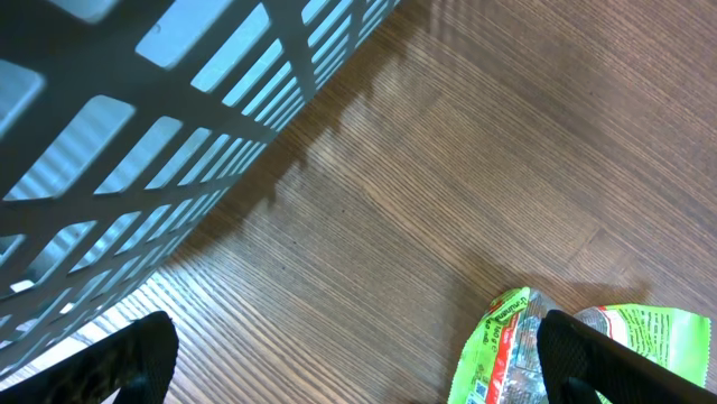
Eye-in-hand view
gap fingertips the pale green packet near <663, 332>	28.9 cm
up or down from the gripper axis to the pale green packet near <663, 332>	down
